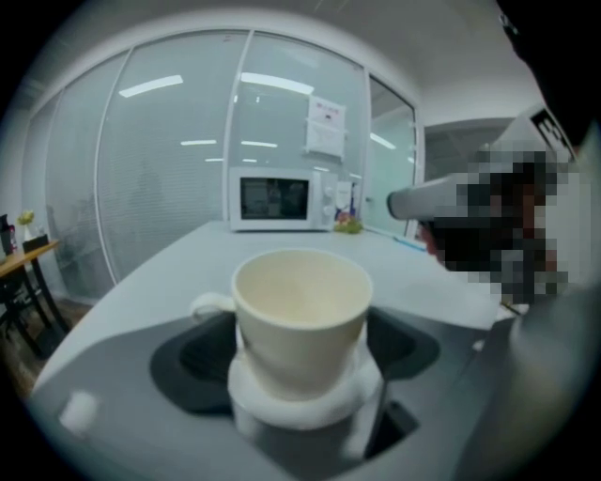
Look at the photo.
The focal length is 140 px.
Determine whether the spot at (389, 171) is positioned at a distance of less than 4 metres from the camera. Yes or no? yes
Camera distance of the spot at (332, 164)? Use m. approximately 0.962 metres
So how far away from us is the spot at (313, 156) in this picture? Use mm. approximately 893 millimetres
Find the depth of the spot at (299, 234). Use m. approximately 0.555 metres
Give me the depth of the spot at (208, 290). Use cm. approximately 19.2 centimetres
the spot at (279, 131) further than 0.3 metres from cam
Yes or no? yes
